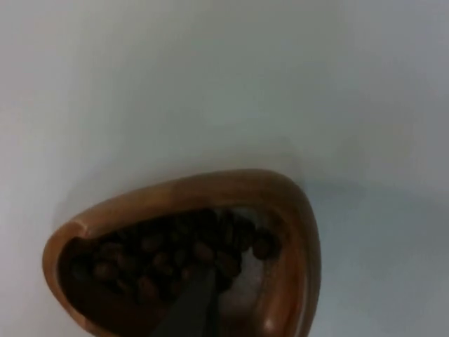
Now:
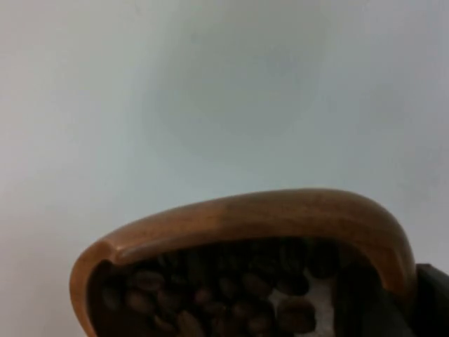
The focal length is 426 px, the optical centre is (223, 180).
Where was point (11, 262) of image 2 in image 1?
out of view
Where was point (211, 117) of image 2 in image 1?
[423, 49]
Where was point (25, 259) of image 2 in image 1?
out of view
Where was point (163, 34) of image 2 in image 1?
out of view
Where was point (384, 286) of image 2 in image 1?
on the gripper
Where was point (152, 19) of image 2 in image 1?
out of view
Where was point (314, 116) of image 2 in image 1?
out of view
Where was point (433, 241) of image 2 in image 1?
out of view
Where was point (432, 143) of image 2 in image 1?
out of view
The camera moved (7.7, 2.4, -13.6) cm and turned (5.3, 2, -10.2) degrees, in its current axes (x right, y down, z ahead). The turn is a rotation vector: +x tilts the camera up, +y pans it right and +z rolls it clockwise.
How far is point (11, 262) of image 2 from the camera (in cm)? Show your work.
Match in image 1: out of view, so can't triangulate
Depth by eye ≈ 30.2 cm
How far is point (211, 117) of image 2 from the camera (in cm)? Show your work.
Match in image 1: (423, 49)
Lens distortion: small
Corrected for the turn = (423, 49) rotated by (-5.3, -2, 10.2) degrees = (417, 127)
Disparity in x = 417 − 211 = 206 px
Pixels from centre = 417 − 223 = 194 px
Depth = (focal length × move right − pixels from centre × move ahead) ÷ disparity = (426 × 7.7 − 194 × (-13.6)) ÷ 206 = (3280.2 − (-2638.4)) ÷ 206 = 5918.6 ÷ 206 = 28.7 cm
